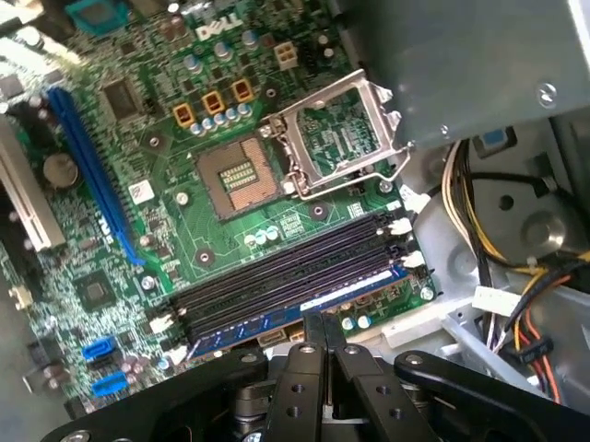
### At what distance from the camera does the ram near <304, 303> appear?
about 20.7 cm

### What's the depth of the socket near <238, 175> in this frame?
about 21.9 cm

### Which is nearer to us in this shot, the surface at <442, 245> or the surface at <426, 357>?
the surface at <426, 357>

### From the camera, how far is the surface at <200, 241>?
about 22.3 cm

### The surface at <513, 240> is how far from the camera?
about 23.6 cm

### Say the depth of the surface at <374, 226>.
about 21.7 cm

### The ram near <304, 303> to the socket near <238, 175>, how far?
about 8.5 cm

